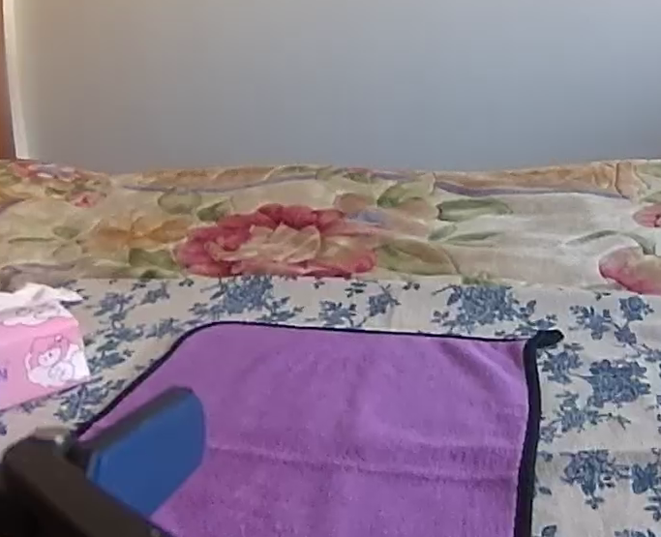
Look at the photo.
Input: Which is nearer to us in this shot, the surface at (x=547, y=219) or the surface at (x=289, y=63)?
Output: surface at (x=547, y=219)
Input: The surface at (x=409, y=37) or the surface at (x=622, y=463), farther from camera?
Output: surface at (x=409, y=37)
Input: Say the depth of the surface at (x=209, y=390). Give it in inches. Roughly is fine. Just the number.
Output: 19
